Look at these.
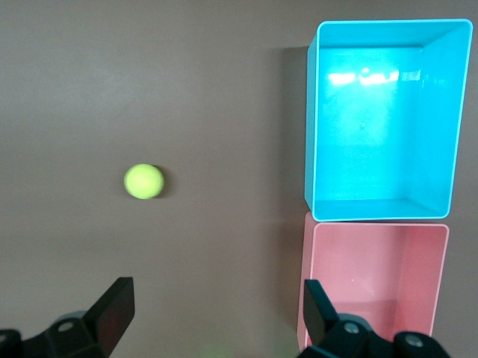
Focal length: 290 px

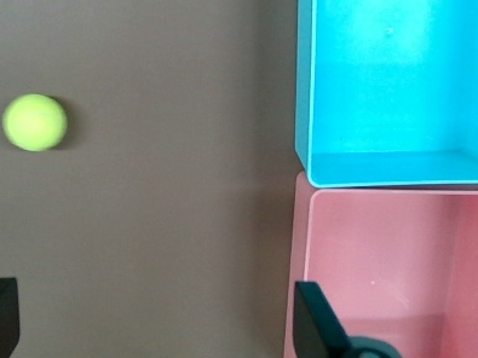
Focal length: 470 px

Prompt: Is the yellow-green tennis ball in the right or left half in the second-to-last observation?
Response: left

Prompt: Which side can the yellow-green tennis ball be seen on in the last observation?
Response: left

